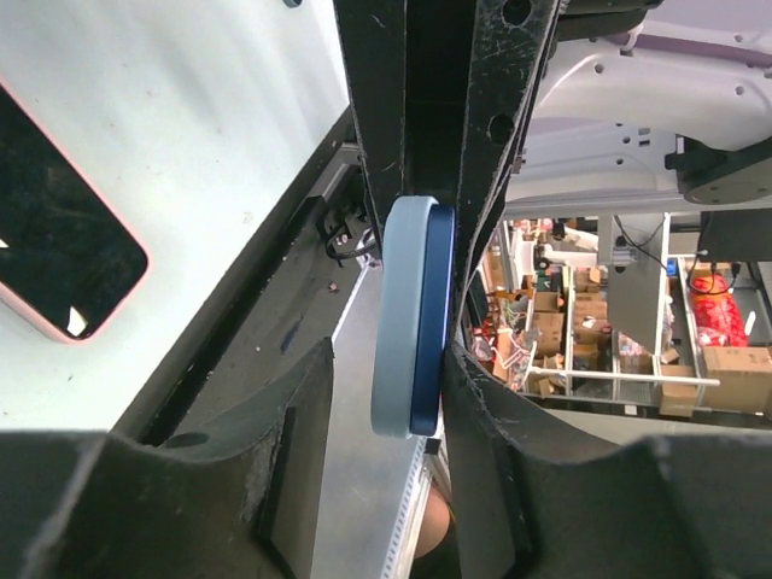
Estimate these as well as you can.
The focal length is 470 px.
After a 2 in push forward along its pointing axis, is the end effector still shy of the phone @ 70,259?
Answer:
yes
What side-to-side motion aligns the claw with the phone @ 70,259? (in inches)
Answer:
Seen from the wrist camera, the phone @ 70,259 is offset from the fingertips by 6.9 in left.
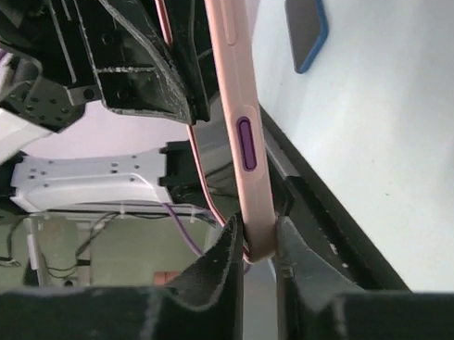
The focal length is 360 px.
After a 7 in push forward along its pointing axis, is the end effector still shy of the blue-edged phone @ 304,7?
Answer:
yes
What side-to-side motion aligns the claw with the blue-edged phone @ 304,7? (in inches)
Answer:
Seen from the wrist camera, the blue-edged phone @ 304,7 is offset from the fingertips by 2.0 in right.
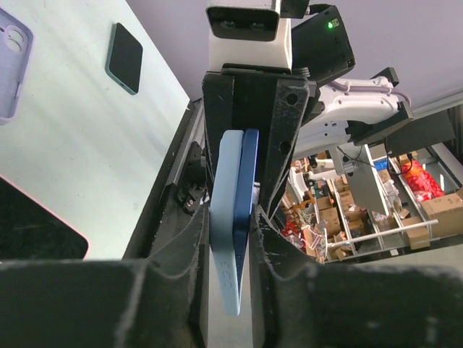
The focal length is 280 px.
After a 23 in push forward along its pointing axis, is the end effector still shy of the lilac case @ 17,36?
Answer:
no
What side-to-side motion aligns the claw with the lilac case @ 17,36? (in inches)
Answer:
Seen from the wrist camera, the lilac case @ 17,36 is offset from the fingertips by 10.5 in left.
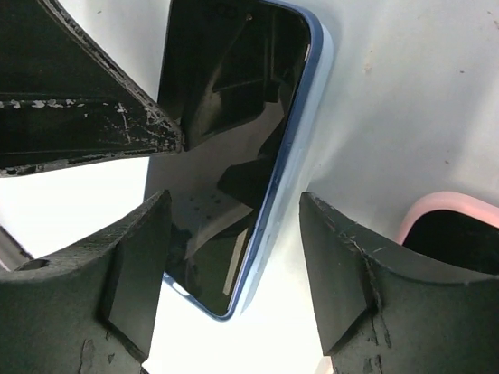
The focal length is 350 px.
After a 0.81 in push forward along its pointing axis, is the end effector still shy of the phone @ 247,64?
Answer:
yes
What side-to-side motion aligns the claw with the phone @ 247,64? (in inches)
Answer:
Seen from the wrist camera, the phone @ 247,64 is offset from the fingertips by 0.2 in right.
